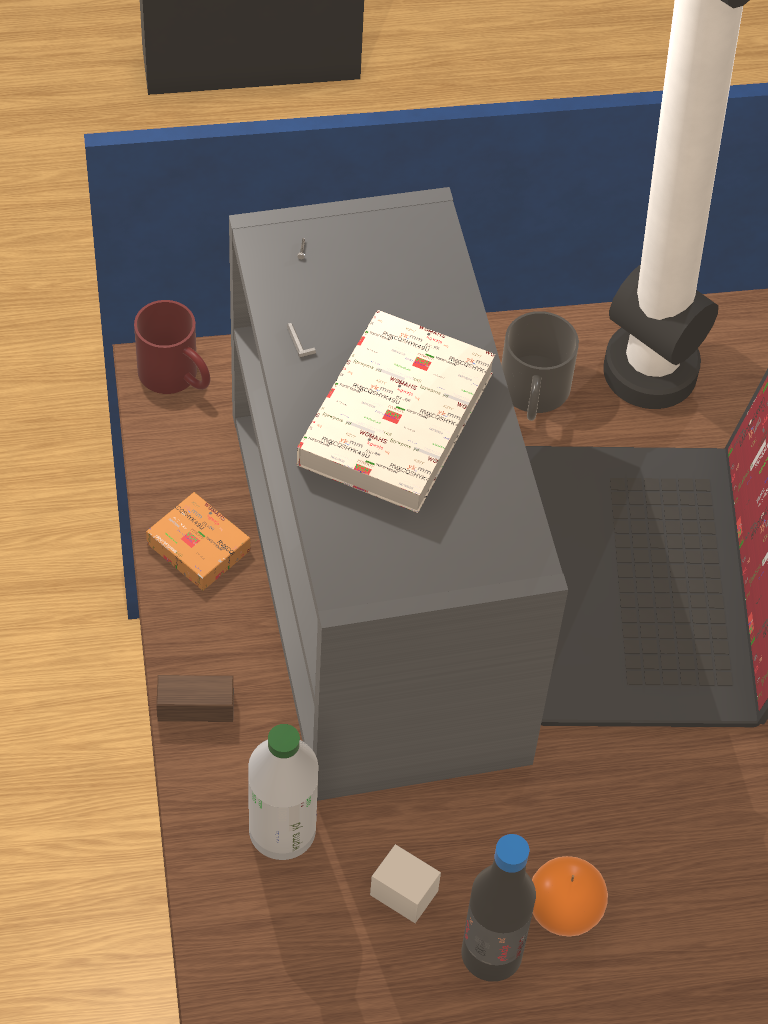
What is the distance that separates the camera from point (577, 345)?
8.624 ft

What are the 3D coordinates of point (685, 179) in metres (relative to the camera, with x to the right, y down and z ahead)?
(0.303, -0.334, 2.367)

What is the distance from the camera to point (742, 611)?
2524 mm

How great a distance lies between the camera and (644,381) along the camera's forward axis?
2663 millimetres

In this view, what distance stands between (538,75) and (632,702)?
2.00m

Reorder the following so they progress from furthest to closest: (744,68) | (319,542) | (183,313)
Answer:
(744,68), (183,313), (319,542)

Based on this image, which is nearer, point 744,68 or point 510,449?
point 510,449

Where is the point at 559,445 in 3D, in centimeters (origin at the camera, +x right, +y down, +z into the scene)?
(19.7, -7.5, 265.1)

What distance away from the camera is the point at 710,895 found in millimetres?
2350

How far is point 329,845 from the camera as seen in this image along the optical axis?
7.753 ft

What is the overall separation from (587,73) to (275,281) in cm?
202.0

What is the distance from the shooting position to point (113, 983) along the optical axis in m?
3.22

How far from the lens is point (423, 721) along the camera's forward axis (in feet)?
7.53

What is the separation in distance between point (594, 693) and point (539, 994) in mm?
336

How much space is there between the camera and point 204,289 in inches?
115.03

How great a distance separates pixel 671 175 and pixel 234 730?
72.0 centimetres

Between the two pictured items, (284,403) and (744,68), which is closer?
(284,403)

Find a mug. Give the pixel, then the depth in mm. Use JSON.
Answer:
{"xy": [539, 361], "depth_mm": 2712}
